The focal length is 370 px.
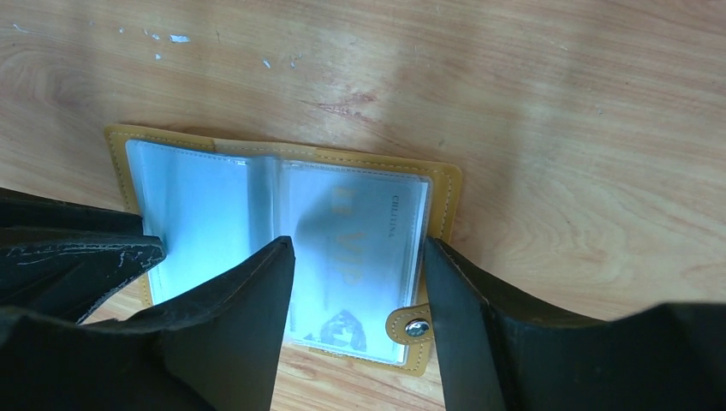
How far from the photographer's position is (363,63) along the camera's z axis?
0.13m

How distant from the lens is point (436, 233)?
149mm

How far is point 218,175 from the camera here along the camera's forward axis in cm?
15.7

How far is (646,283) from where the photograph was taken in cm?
14.0

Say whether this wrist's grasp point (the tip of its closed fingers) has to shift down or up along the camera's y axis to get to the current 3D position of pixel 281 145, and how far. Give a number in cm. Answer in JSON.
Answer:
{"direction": "up", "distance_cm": 4.2}

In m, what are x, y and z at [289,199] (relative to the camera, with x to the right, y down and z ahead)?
(-0.029, -0.002, 0.156)

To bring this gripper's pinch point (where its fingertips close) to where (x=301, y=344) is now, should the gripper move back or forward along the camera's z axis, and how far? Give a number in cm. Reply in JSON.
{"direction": "forward", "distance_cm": 3.3}

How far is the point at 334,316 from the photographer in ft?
0.56

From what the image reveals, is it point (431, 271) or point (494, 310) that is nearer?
point (494, 310)

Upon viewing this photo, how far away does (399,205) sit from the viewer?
14.7 centimetres

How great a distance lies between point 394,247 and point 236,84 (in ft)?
0.30

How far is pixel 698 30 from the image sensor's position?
108 mm

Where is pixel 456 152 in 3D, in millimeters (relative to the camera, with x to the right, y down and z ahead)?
(37, -19, 138)

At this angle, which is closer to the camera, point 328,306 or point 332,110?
point 332,110

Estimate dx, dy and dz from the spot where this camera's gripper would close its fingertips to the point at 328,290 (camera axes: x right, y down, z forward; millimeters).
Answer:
(-8, 22, 17)

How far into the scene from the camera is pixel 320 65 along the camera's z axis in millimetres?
137

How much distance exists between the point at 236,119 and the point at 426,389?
0.519ft

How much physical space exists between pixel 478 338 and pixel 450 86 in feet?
0.28

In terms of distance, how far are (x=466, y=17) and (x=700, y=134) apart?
85 millimetres

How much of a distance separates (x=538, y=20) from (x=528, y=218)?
69mm

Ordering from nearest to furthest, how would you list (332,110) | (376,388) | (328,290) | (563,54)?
(563,54) < (332,110) < (328,290) < (376,388)

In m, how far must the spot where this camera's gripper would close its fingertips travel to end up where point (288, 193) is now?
0.03

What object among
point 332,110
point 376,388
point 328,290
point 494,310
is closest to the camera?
point 494,310

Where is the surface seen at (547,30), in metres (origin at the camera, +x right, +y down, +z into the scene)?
(0.060, -0.055, 0.117)

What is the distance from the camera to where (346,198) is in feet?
0.49

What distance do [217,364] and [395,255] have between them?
95 millimetres

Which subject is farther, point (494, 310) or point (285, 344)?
point (285, 344)
